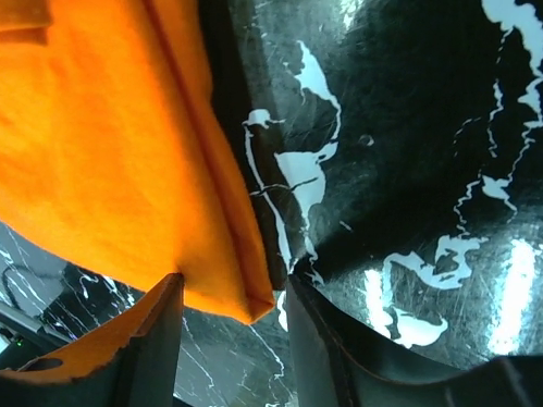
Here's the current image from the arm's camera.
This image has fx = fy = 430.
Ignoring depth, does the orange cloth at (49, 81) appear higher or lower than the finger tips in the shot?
In the shot, the orange cloth at (49, 81) appears higher than the finger tips.

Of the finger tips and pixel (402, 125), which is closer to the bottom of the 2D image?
The finger tips are nearer the bottom of the 2D image than pixel (402, 125).

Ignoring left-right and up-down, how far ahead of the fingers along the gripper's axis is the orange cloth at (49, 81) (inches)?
1.0 inches in the pointing direction.

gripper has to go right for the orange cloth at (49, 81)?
No.

